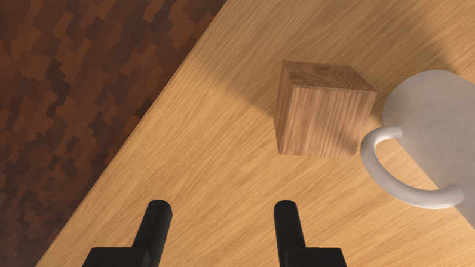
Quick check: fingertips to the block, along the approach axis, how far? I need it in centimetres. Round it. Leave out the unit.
5
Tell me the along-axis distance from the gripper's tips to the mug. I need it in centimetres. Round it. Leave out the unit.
3
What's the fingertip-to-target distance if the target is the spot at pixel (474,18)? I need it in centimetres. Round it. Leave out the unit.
22
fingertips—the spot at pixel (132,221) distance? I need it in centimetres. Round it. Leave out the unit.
21
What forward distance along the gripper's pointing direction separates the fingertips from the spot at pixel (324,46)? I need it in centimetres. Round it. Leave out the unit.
10
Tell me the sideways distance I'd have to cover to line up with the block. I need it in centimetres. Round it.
right by 6
